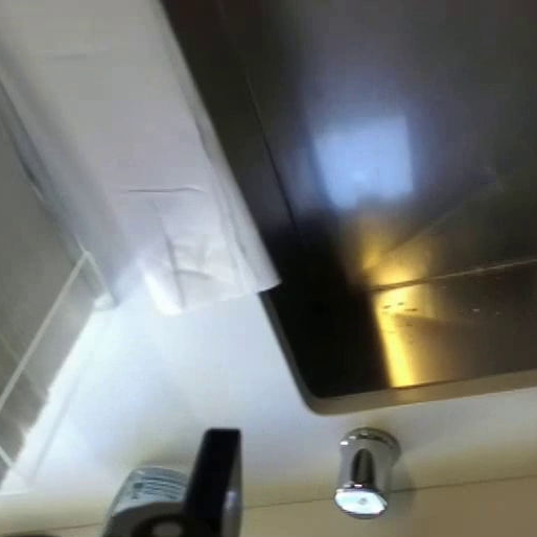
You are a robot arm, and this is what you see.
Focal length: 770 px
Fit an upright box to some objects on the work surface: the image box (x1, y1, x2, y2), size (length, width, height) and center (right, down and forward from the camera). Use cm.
- chrome faucet: [334, 427, 400, 518]; [4.2, 3.5, 6.1]; [7.7, 15.6, 58.5] cm

